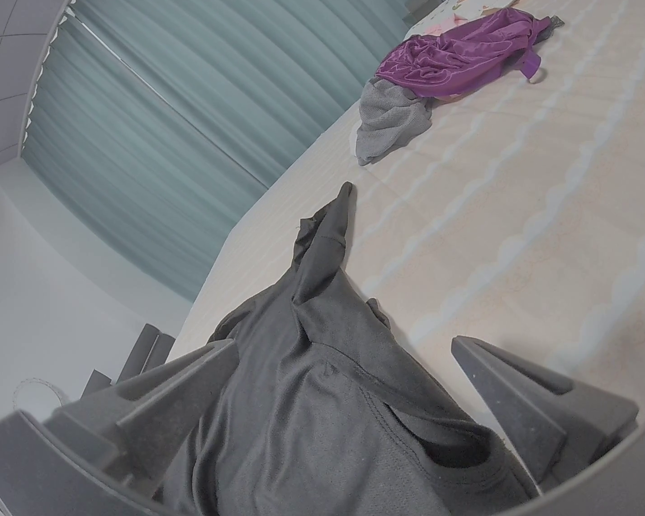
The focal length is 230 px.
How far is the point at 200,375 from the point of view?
0.235ft

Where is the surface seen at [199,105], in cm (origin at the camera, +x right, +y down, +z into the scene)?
(-86.9, -101.7, 130.5)

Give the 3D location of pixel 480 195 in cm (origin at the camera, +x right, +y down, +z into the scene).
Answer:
(14.2, -5.4, 17.9)

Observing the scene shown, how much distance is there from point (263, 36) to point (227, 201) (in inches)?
48.15

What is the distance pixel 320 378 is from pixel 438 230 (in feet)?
0.555

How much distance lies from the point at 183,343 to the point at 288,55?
1630mm

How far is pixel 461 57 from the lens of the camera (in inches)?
9.54

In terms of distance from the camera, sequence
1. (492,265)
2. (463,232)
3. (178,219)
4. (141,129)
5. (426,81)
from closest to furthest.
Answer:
1. (492,265)
2. (463,232)
3. (426,81)
4. (141,129)
5. (178,219)

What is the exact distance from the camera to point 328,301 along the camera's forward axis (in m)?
0.241

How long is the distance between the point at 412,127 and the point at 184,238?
2171mm

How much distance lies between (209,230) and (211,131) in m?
0.840

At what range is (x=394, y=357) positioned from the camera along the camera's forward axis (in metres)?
0.155

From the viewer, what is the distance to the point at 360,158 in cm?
42.3

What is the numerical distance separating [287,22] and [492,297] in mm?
1744

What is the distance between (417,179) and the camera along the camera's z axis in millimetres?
268

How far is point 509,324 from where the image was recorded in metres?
0.115

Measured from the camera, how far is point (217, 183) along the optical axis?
5.492 feet

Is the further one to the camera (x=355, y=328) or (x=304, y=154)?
(x=304, y=154)

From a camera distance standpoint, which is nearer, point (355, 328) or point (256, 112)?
point (355, 328)

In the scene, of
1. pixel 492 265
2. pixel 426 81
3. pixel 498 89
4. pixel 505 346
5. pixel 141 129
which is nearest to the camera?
pixel 505 346

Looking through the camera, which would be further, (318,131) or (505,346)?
(318,131)

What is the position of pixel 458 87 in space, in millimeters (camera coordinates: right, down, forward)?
(213, -263, 271)

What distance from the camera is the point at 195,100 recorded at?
4.202 ft
